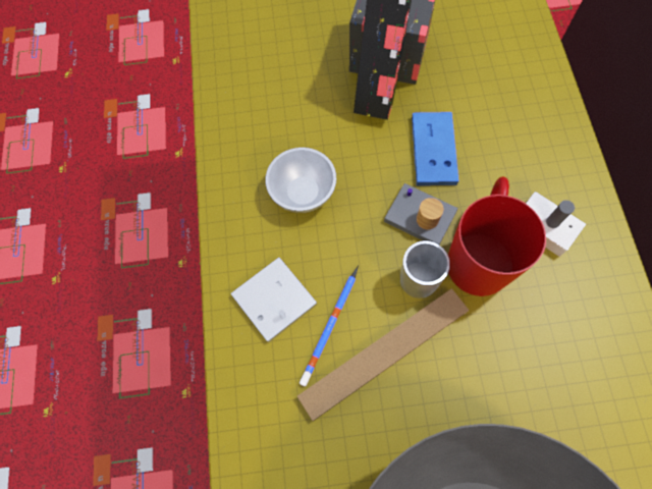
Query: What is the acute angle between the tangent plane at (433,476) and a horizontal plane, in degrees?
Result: 52°
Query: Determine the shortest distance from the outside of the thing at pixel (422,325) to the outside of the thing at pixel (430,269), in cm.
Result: 0.8 cm
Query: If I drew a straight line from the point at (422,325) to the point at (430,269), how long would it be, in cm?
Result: 6.6 cm
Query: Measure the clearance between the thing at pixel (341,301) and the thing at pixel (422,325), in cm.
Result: 0.4 cm
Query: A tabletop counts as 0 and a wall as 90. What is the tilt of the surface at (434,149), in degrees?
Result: 0°
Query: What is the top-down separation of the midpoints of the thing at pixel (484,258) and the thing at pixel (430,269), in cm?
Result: 7.2 cm
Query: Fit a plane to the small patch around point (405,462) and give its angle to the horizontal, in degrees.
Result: 69°
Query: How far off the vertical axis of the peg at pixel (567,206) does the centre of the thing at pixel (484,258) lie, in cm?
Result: 9.3 cm
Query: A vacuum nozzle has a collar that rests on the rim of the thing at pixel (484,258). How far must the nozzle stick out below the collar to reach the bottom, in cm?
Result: 9.2 cm
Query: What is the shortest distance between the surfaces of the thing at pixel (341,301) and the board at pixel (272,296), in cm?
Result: 2.0 cm
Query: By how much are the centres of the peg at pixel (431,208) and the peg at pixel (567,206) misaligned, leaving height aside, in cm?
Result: 13.9 cm
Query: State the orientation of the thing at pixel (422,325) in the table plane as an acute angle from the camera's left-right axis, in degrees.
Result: 34°
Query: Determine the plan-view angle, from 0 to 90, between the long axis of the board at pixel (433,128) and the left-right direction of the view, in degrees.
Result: 90°
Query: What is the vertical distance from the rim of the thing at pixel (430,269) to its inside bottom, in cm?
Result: 5.6 cm
